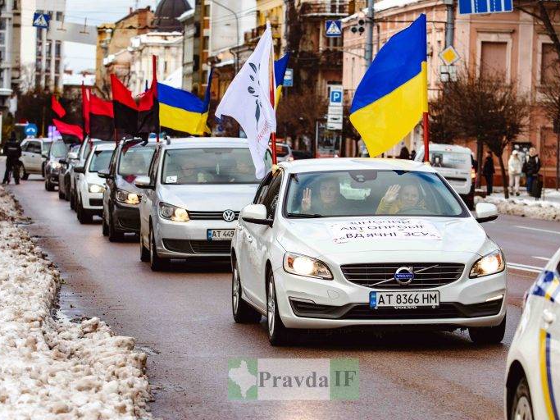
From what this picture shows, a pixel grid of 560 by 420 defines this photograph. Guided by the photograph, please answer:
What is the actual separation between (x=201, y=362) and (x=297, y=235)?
1238 millimetres

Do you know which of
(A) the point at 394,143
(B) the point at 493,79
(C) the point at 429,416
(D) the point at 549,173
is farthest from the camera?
(D) the point at 549,173

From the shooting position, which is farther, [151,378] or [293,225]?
[293,225]

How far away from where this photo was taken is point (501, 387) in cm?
883

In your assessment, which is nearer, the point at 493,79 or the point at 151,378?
the point at 151,378

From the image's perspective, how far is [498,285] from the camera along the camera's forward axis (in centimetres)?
1034

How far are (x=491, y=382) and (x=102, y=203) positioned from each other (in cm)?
2097

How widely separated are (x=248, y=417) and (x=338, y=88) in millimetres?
53020

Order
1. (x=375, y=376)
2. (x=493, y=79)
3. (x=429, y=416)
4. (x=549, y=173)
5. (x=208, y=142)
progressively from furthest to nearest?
(x=549, y=173)
(x=493, y=79)
(x=208, y=142)
(x=375, y=376)
(x=429, y=416)

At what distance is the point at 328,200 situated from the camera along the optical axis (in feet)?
37.4

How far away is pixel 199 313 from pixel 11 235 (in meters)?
6.79

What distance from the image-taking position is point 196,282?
16.4 meters

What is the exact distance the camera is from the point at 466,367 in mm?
9669

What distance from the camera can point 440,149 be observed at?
43897 mm

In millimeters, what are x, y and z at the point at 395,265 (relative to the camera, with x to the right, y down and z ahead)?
(776, 371, 10072)

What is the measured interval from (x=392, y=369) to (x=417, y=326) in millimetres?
651

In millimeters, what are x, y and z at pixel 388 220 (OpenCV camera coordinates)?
(787, 74, 10907)

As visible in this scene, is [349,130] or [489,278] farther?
[349,130]

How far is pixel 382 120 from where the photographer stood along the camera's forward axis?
15.4 meters

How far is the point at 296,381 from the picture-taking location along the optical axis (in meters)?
9.09

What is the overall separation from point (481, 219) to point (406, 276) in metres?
1.61

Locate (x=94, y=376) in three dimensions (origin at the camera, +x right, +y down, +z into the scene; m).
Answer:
(-0.98, 0.88, 7.97)

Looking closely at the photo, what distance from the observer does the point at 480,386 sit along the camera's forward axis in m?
8.83
